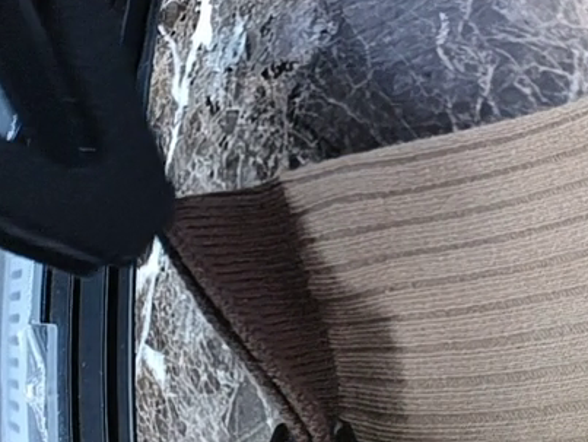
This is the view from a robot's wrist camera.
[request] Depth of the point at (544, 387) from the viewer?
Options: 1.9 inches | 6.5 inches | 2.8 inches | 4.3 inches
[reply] 2.8 inches
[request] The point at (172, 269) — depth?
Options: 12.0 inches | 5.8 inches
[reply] 5.8 inches
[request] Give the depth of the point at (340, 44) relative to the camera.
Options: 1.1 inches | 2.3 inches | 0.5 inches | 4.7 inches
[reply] 4.7 inches
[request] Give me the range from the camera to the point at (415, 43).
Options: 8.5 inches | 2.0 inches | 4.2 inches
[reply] 4.2 inches
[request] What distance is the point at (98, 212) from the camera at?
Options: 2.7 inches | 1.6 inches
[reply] 2.7 inches
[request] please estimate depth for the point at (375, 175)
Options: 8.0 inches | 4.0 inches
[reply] 4.0 inches
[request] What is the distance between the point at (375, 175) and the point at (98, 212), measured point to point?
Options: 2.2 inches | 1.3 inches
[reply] 2.2 inches
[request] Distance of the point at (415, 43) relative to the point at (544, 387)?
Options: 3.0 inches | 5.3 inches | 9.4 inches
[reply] 3.0 inches
